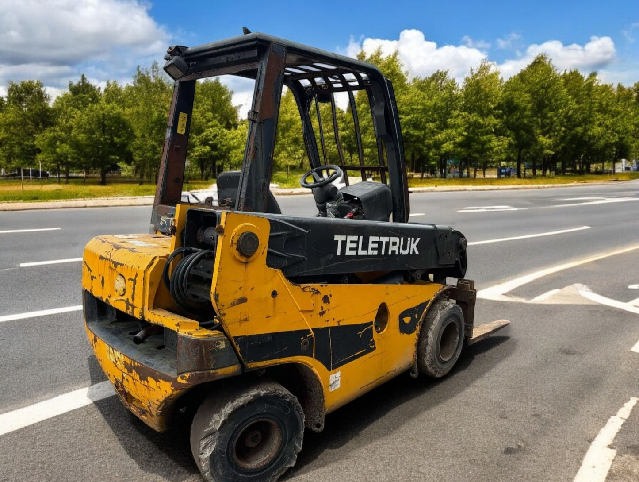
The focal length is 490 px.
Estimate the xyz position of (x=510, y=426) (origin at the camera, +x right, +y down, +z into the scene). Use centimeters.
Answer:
(144, 140, 371)

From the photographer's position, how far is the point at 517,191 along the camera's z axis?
32906 millimetres

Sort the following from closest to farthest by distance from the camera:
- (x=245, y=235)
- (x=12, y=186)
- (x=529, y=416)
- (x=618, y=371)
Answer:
1. (x=245, y=235)
2. (x=529, y=416)
3. (x=618, y=371)
4. (x=12, y=186)

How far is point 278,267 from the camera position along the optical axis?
2824 millimetres

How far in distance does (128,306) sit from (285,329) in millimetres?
1033

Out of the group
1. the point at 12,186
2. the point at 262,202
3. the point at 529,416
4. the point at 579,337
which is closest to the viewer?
the point at 262,202

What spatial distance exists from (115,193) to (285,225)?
89.1 feet

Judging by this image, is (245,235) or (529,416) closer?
(245,235)

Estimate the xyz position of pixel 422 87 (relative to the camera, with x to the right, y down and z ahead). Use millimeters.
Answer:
(10561, -15796, 50375)

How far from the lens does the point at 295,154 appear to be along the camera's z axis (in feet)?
104

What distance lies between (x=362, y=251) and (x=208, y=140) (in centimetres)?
3339

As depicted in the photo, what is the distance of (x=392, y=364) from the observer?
149 inches

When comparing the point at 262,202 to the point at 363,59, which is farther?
the point at 363,59

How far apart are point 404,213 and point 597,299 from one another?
4.93m

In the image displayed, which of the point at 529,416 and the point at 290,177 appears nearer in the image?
the point at 529,416

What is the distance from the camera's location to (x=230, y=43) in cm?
317

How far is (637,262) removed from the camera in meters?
10.1

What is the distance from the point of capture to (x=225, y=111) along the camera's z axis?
46.7 metres

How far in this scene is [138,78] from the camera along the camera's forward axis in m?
54.6

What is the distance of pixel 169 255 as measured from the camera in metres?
3.00

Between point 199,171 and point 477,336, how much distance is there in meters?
42.4

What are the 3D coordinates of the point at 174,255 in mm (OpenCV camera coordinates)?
(-872, 85, 2934)

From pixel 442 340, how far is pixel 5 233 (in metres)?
10.9
